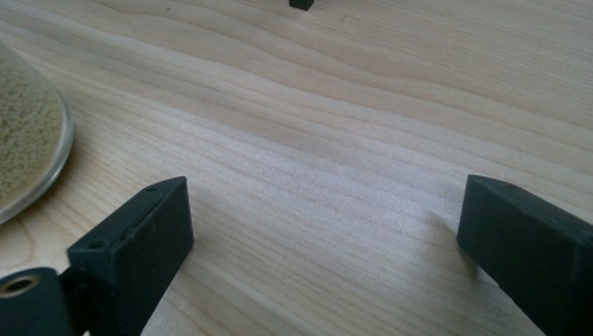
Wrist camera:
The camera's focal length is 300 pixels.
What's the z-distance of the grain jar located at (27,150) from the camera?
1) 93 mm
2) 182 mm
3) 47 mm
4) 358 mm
1
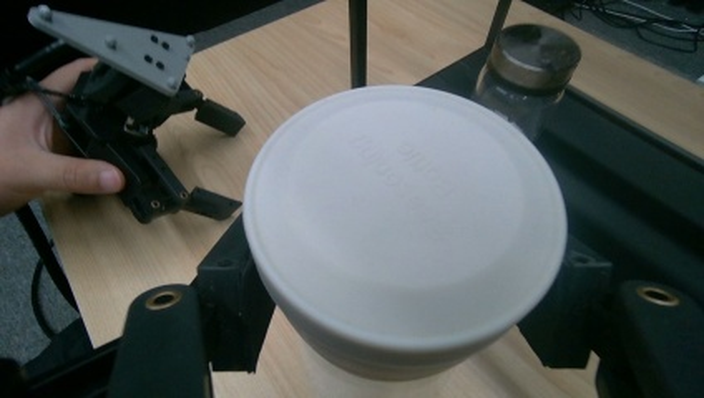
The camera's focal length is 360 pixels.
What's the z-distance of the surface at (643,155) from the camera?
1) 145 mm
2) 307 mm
2
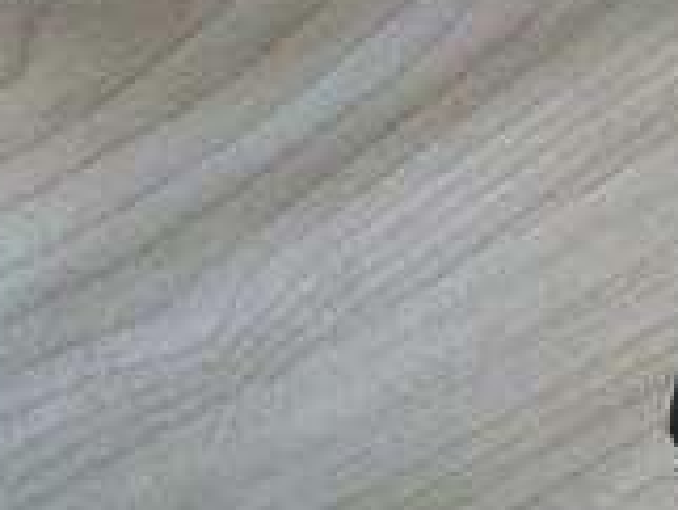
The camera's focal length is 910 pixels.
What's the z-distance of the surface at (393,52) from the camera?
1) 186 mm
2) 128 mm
1
